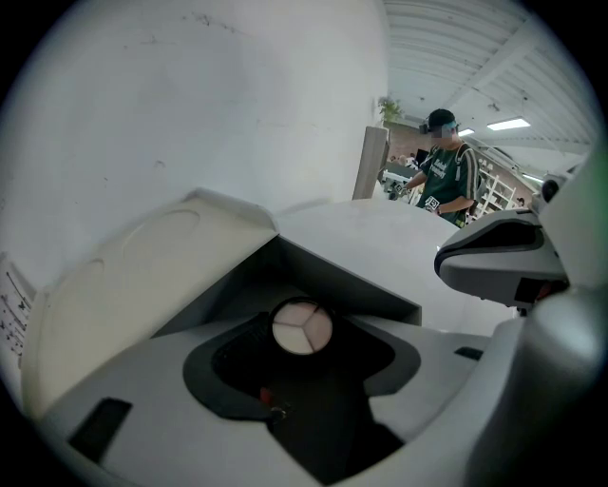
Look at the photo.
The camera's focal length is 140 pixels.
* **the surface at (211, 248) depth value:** 8.8 cm
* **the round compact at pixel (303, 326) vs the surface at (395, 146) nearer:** the round compact at pixel (303, 326)
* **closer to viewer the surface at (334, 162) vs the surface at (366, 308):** the surface at (366, 308)
